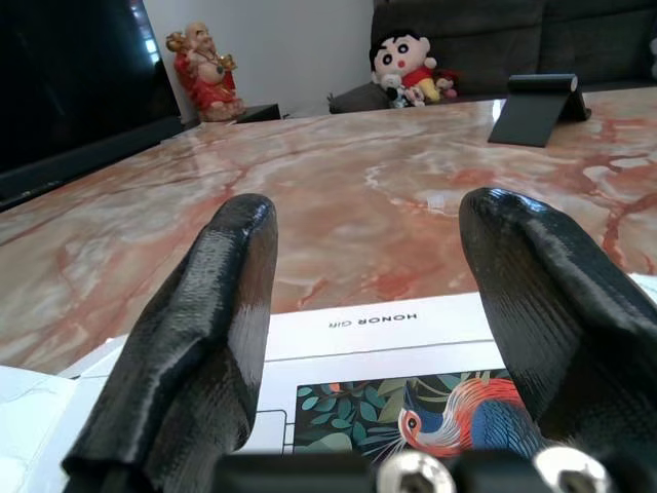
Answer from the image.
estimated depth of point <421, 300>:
23.7cm.
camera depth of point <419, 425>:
16.2cm.
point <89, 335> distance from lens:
27.1cm.
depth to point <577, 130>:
44.6cm.
